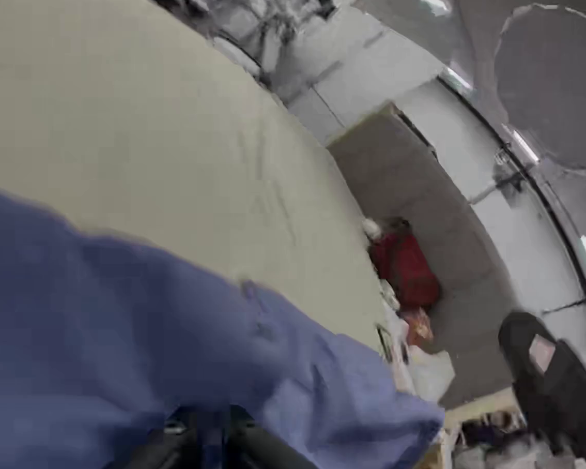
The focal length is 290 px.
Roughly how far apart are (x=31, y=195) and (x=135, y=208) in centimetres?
6.7

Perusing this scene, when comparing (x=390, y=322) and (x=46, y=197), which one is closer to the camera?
(x=46, y=197)

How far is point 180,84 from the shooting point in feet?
1.15

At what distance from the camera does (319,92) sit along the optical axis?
10.244 ft

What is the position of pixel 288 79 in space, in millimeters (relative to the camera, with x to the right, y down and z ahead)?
(44, -1977, 3497)

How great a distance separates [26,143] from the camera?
111 millimetres

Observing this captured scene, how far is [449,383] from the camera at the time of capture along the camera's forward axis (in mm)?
693

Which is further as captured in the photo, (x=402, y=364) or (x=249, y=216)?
(x=402, y=364)

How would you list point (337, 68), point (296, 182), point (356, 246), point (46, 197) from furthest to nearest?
point (337, 68) > point (356, 246) > point (296, 182) > point (46, 197)

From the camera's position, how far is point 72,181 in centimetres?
13.0

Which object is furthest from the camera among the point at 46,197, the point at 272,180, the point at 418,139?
the point at 418,139

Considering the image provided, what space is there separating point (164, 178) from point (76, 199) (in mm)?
83

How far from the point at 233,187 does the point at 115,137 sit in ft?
0.45

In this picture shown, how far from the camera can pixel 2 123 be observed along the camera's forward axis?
0.331ft

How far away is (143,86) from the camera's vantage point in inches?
10.28

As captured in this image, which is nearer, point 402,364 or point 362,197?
point 402,364

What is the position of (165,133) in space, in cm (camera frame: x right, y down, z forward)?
(-11.0, -9.6, 24.3)

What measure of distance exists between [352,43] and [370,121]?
103.81 inches

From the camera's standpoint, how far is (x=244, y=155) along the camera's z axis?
379 mm

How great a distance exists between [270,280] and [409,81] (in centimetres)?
292.3

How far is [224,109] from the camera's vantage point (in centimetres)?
43.2

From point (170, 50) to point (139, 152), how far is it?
340 millimetres

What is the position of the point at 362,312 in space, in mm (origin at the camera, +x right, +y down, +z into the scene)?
(118, 122, 469)
